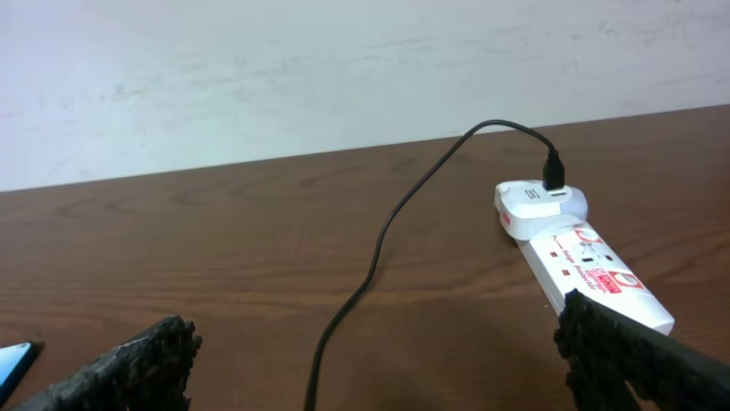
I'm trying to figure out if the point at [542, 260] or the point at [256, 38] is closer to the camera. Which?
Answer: In the depth comparison of the point at [542, 260] and the point at [256, 38], the closer one is the point at [542, 260].
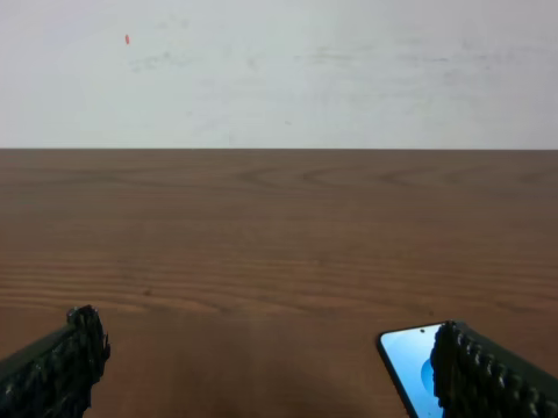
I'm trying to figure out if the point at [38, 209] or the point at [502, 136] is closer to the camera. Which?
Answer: In the depth comparison of the point at [38, 209] and the point at [502, 136], the closer one is the point at [38, 209].
